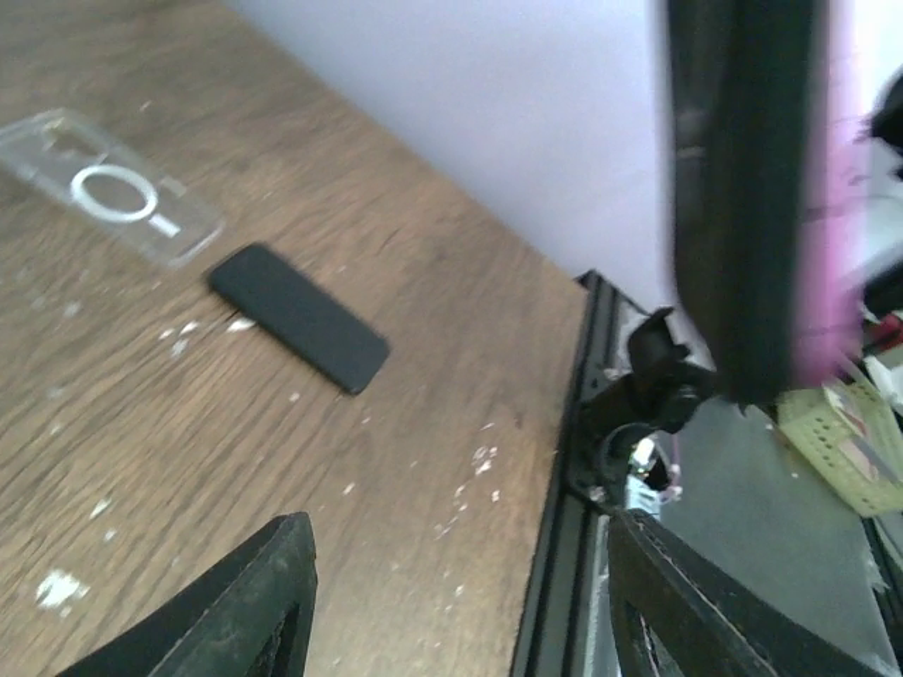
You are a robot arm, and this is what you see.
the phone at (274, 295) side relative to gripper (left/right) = Left.
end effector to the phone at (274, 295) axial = 0.346 m.
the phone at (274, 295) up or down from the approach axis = Down.
